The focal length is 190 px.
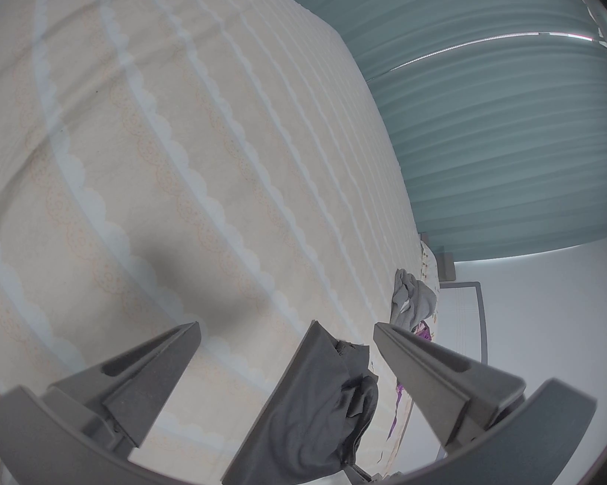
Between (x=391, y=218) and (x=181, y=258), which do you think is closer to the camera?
(x=181, y=258)

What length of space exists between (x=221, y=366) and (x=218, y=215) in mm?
133

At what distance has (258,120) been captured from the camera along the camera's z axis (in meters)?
0.203

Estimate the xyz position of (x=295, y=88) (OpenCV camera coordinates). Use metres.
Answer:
(-0.009, -0.267, 0.276)

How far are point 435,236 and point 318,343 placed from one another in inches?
70.76

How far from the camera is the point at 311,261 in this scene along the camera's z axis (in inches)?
9.93

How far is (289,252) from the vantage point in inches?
8.77

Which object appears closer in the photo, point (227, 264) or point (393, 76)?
point (227, 264)

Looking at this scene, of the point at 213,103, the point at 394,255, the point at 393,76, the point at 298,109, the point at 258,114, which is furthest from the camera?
the point at 393,76

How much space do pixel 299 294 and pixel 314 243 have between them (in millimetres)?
72

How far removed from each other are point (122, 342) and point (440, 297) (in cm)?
179.1

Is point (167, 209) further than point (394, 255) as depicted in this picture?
No

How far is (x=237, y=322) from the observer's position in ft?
0.524

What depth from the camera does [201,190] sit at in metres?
0.145

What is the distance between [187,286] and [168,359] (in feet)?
0.256

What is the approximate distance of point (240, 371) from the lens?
0.503 feet

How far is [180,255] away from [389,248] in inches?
22.45

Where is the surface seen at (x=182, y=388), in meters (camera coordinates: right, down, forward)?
(-0.091, 0.115, 0.110)

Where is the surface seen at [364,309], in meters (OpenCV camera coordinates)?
(0.127, 0.137, 0.378)

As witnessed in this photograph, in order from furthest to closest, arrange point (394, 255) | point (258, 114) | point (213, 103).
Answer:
point (394, 255) > point (258, 114) > point (213, 103)

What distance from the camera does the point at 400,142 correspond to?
123.7cm

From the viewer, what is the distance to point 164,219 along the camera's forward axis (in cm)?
12.0

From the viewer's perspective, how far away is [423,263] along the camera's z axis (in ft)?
3.973
